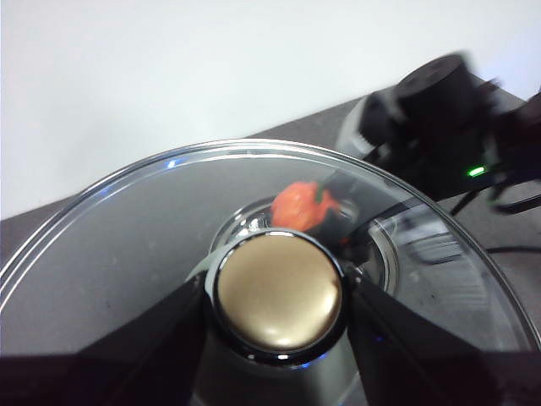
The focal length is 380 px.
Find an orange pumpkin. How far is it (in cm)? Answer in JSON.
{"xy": [299, 209], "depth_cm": 21.6}
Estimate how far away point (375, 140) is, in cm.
32.2
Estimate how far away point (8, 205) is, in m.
0.694
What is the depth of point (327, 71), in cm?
91.0
